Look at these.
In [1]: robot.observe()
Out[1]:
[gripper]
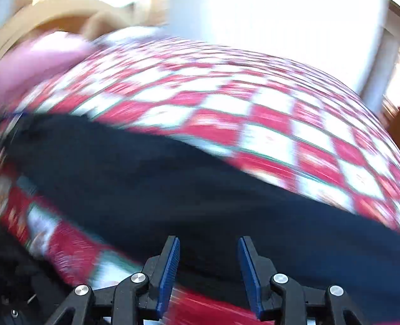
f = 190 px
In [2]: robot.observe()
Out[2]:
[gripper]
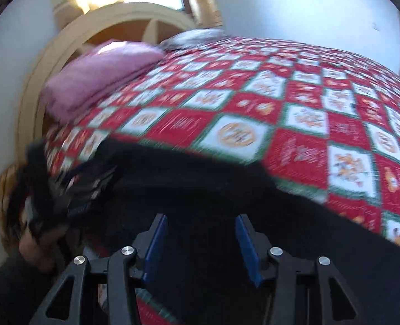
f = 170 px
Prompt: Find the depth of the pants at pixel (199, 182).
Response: ~17.0 cm

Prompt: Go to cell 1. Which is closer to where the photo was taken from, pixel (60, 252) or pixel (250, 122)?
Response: pixel (60, 252)

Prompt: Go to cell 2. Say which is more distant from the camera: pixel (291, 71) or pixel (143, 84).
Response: pixel (143, 84)

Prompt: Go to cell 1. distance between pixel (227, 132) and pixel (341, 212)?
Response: ~20.6 cm

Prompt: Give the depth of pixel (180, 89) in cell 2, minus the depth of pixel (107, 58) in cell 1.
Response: -40.1 cm

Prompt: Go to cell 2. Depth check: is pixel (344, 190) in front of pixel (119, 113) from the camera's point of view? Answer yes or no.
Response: yes

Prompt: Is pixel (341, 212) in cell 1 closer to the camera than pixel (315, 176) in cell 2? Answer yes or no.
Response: no

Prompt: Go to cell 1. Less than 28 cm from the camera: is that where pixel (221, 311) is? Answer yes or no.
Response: yes

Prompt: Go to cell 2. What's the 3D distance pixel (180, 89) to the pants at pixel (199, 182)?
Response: ~30.4 cm

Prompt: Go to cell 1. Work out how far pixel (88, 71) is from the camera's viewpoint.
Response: ~62.1 cm

